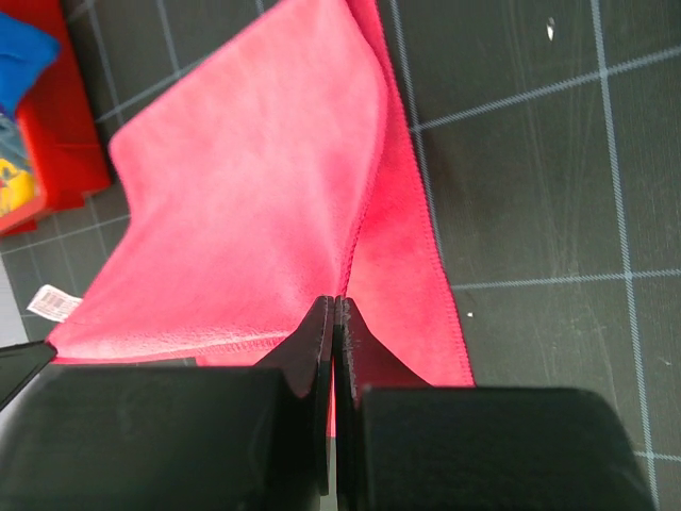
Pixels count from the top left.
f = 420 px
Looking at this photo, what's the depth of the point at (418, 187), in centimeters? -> 27.8
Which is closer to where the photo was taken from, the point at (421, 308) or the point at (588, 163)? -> point at (588, 163)
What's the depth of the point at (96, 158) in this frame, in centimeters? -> 44.5
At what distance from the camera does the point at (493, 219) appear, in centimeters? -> 25.9
